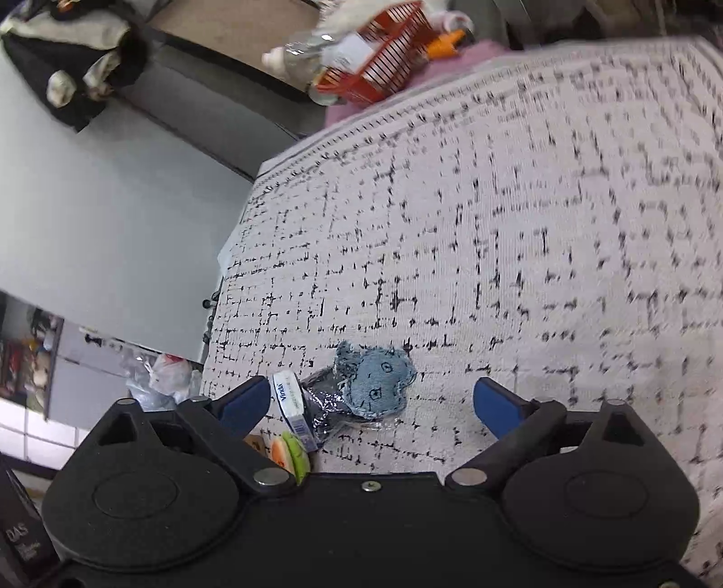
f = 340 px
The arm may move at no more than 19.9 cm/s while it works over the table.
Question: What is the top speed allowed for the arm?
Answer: The arm may move at up to 19.9 cm/s.

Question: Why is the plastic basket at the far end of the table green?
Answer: The basket isn't green; it is red.

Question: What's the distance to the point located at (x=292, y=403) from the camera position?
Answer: ~26.7 centimeters

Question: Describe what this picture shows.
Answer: A black gripper with blue fingertips reaches over a white cloth with dark broken lines, where a few small items lie together, with a basket and household clutter behind.

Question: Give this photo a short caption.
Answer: Gripper above a patterned tablecloth

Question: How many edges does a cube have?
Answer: A cube has 12 edges.

